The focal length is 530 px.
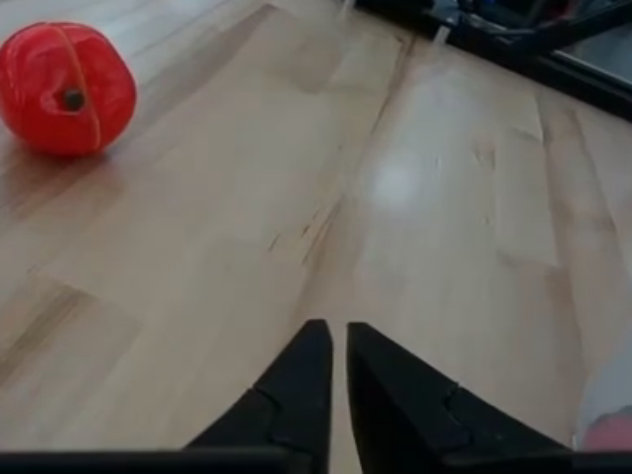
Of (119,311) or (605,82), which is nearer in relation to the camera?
(119,311)

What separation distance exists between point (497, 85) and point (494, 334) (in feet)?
1.201

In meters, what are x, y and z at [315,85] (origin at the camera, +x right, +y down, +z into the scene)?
(-0.001, -0.112, 0.399)

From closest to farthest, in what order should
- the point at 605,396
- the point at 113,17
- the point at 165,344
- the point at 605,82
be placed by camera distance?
the point at 165,344
the point at 605,396
the point at 113,17
the point at 605,82

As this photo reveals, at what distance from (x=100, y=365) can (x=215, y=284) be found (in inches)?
2.34

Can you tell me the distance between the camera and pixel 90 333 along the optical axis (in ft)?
0.591

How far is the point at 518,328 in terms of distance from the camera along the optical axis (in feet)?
0.858

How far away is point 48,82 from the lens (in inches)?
8.40

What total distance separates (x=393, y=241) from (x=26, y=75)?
0.612ft

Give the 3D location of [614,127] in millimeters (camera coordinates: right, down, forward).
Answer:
(311, -113, 567)

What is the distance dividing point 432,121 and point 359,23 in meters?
0.185

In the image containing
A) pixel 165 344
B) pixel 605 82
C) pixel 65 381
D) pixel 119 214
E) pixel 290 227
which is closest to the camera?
pixel 65 381

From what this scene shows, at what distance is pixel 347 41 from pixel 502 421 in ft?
1.571

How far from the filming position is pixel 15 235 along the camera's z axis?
0.201 metres

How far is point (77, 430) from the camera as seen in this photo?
0.153 meters

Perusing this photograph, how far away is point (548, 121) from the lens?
1.678 feet

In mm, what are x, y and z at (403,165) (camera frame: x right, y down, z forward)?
(56, -46, 350)

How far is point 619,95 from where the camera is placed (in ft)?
1.954

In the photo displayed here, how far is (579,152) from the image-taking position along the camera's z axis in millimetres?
474

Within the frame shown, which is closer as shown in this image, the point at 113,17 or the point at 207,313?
the point at 207,313

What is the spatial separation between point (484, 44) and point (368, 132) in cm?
30.4

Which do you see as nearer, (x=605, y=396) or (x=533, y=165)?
(x=605, y=396)

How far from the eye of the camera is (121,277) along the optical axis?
20.3cm
